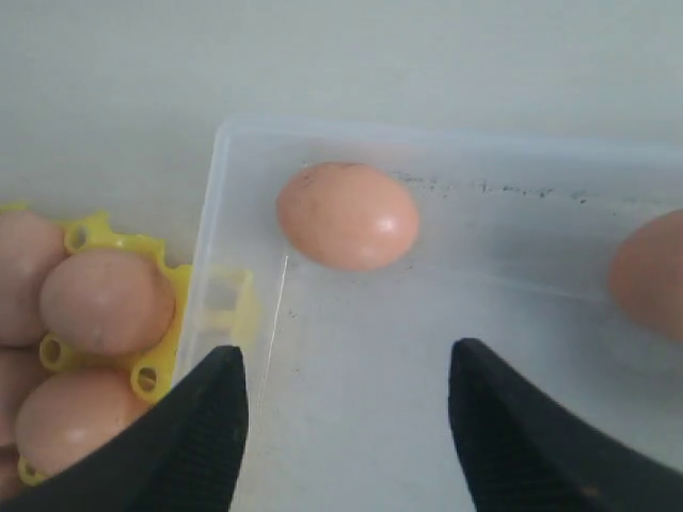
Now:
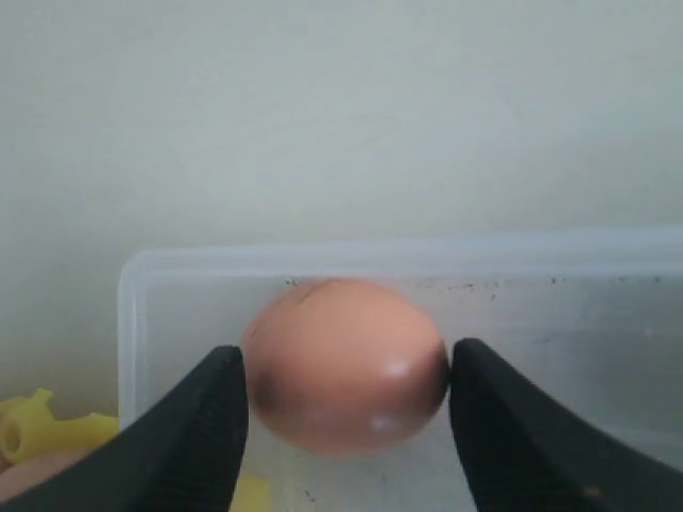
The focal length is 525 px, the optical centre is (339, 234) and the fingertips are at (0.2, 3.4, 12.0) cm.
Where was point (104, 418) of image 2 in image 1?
[146, 238]
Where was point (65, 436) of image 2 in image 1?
[116, 243]
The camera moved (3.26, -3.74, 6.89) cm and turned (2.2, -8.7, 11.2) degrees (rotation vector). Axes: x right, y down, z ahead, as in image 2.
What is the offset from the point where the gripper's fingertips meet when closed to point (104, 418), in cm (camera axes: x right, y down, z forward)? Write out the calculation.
Match in image 1: (146, 238)
Lens distortion: small
Without the rotation = (146, 238) rotated by (-2.2, 8.7, -11.2) degrees = (238, 286)
Shift in x = 238 − 104 = 134 px
Pixels from centre = 238 − 339 = -101 px
Depth = (focal length × move right − pixels from centre × move ahead) ÷ shift = (525 × 3.26 − (-101) × 6.89) ÷ 134 = (1711.5 − (-695.89)) ÷ 134 = 2407.39 ÷ 134 = 18.0 cm
Right of the camera = (x − centre x) × depth ÷ focal length = (104 − 339) × 18.0 ÷ 525 = -8.1 cm
Down from the camera = (y − centre y) × depth ÷ focal length = (418 − 234) × 18.0 ÷ 525 = 6.3 cm
Offset = (right, down, depth) − fingertips = (-8.1, 6.3, 18.0) − (0.2, 3.4, 12.0) = (-8.3, 2.9, 6.0) cm
Between the fingers? no
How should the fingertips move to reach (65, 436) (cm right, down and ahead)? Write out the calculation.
Match in image 1: (116, 243)
Lens distortion: small
Without the rotation = (116, 243) rotated by (-2.2, 8.7, -11.2) degrees = (212, 296)
Shift in x = 212 − 65 = 147 px
Pixels from centre = 212 − 339 = -127 px
Depth = (focal length × move right − pixels from centre × move ahead) ÷ shift = (525 × 3.26 − (-127) × 6.89) ÷ 147 = (1711.5 − (-875.03)) ÷ 147 = 2586.53 ÷ 147 = 17.6 cm
Right of the camera = (x − centre x) × depth ÷ focal length = (65 − 339) × 17.6 ÷ 525 = -9.2 cm
Down from the camera = (y − centre y) × depth ÷ focal length = (436 − 234) × 17.6 ÷ 525 = 6.8 cm
Offset = (right, down, depth) − fingertips = (-9.2, 6.8, 17.6) − (0.2, 3.4, 12.0) = (-9.4, 3.4, 5.6) cm
Between the fingers? no
